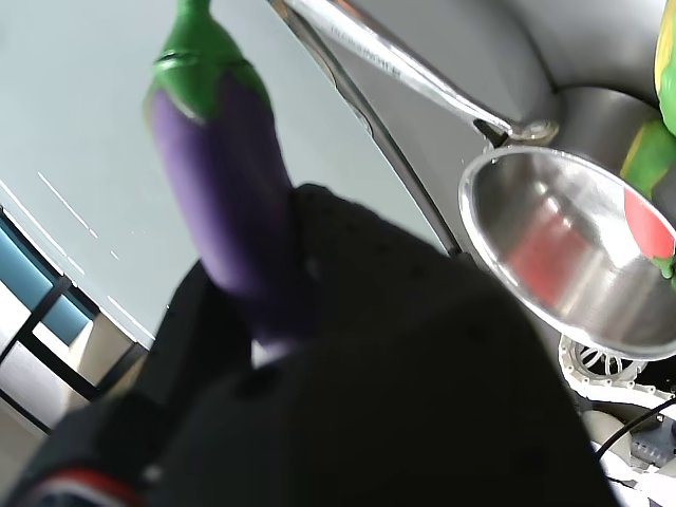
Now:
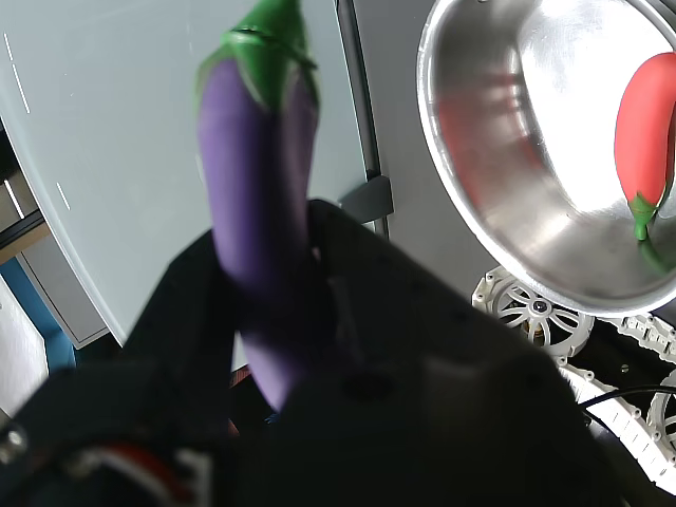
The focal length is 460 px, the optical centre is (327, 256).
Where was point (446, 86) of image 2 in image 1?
[491, 221]
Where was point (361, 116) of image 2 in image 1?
[431, 213]
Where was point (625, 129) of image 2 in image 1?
[634, 214]
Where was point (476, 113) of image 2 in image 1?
[521, 226]
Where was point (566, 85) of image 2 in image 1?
[582, 175]
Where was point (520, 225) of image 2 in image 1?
[577, 298]
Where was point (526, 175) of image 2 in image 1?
[573, 252]
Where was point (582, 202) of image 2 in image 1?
[620, 257]
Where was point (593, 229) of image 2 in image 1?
[633, 277]
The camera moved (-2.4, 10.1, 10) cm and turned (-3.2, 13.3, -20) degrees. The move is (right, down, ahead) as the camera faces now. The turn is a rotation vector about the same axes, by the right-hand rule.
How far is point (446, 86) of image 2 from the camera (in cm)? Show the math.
Match in image 1: (491, 221)
Lens distortion: too large to triangulate
Depth ≈ 28.7 cm
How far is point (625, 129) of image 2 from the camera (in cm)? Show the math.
Match in image 1: (634, 214)
Lens distortion: too large to triangulate
Depth ≈ 22.2 cm
